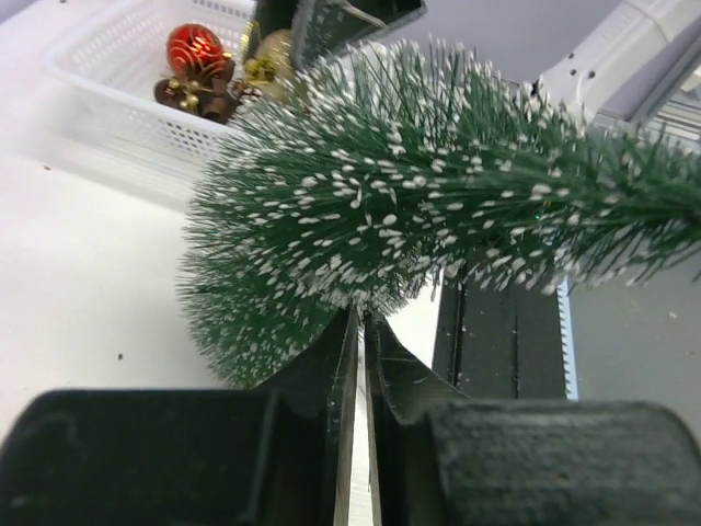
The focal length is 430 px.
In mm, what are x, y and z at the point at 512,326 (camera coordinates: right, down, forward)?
(173, 69, 474)

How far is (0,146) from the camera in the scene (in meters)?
0.496

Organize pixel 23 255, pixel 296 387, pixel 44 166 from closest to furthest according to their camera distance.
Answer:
pixel 296 387, pixel 23 255, pixel 44 166

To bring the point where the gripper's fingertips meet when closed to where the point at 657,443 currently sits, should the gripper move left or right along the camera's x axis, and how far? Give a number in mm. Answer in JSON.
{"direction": "right", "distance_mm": 21}

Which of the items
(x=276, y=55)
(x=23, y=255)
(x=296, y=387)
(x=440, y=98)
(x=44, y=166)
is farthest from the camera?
(x=44, y=166)

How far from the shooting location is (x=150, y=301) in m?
0.420

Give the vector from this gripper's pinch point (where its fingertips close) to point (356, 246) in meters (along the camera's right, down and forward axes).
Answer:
(-0.001, -0.024, -0.030)

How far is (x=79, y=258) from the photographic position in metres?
0.433

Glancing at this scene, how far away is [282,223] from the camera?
0.421ft

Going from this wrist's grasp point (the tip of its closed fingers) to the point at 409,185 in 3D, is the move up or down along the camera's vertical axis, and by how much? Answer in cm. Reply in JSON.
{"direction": "up", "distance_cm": 3.9}

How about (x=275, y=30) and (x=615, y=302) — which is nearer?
(x=275, y=30)

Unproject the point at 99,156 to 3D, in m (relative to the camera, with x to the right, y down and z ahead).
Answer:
(-0.312, -0.130, 0.514)

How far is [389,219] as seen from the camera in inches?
4.44

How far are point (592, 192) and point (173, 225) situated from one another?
0.461 m

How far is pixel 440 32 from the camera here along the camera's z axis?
29.05 inches

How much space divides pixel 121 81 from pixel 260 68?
0.452 meters

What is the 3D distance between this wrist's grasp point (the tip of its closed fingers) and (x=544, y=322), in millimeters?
398

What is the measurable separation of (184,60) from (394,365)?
23.29 inches

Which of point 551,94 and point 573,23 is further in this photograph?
point 573,23

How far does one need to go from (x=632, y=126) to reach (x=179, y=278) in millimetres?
812

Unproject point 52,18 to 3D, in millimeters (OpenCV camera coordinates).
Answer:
(-470, -379, 655)

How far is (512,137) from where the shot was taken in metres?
0.105

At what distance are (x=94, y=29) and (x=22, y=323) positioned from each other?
0.351 meters

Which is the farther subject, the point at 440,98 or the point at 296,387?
the point at 440,98

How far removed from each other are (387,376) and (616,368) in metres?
0.481

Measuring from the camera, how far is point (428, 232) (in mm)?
110

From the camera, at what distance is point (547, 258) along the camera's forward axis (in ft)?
0.337
